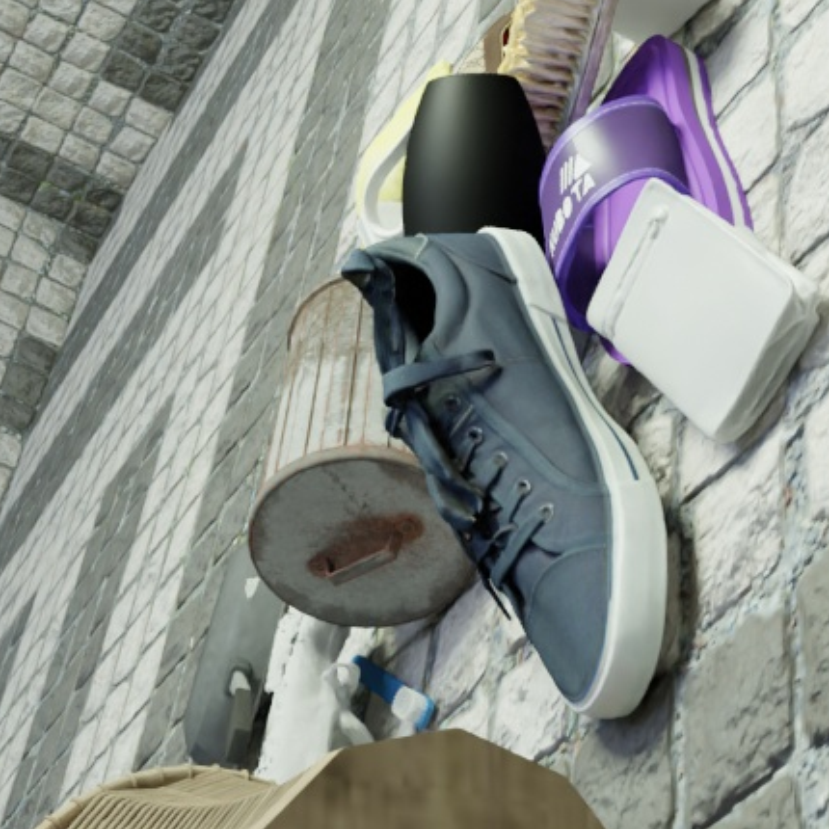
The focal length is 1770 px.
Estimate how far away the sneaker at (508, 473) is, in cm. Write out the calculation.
Edge pixels: (397, 236), (634, 710)
Real size across the line of sight: about 24.8 cm
Apparent size = sqrt((634 - 397)^2 + (710 - 236)^2) = 530 px
Depth = focal length * real size / apparent size = 1770 * 24.8 / 530 = 82.8 cm
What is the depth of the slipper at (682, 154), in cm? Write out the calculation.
Edge pixels: (667, 37), (576, 328)
Real size across the line of sight: about 16.3 cm
Apparent size = sqrt((667 - 576)^2 + (328 - 37)^2) = 305 px
Depth = focal length * real size / apparent size = 1770 * 16.3 / 305 = 94.6 cm
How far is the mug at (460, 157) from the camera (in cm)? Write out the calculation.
Edge pixels: (363, 157), (544, 157)
Real size across the line of sight: about 10.3 cm
Apparent size = 544 - 363 = 181 px
Depth = focal length * real size / apparent size = 1770 * 10.3 / 181 = 100.7 cm
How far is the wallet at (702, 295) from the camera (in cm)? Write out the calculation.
Edge pixels: (619, 238), (788, 379)
Real size across the line of sight: about 10.0 cm
Apparent size = sqrt((788 - 619)^2 + (379 - 238)^2) = 220 px
Depth = focal length * real size / apparent size = 1770 * 10.0 / 220 = 80.5 cm
